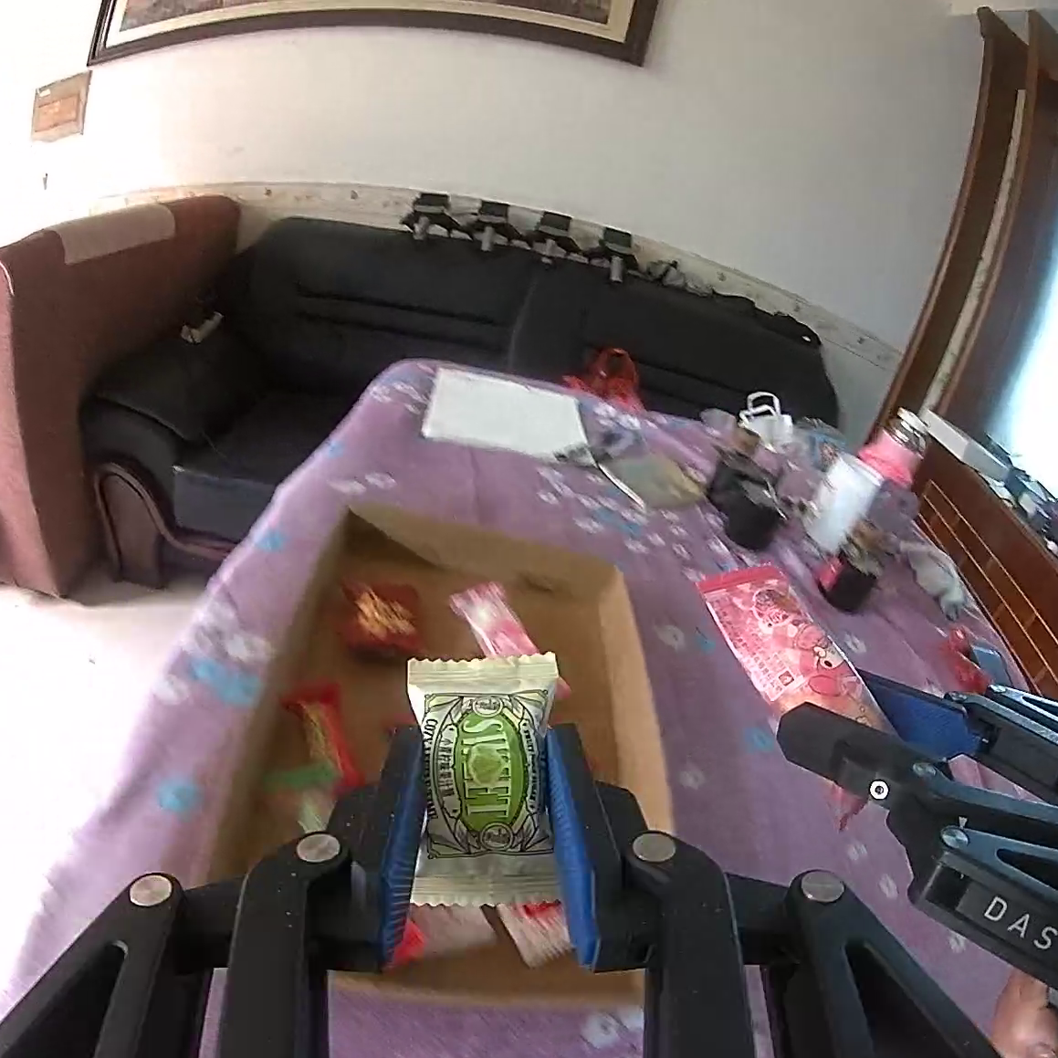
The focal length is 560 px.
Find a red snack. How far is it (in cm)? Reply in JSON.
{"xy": [382, 625], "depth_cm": 33.4}
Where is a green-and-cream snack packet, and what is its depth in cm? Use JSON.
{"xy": [483, 716], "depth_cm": 11.6}
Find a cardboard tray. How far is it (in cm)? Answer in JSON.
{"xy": [569, 601], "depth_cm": 42.0}
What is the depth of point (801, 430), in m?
1.26
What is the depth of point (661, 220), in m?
1.39
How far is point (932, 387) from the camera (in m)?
1.31
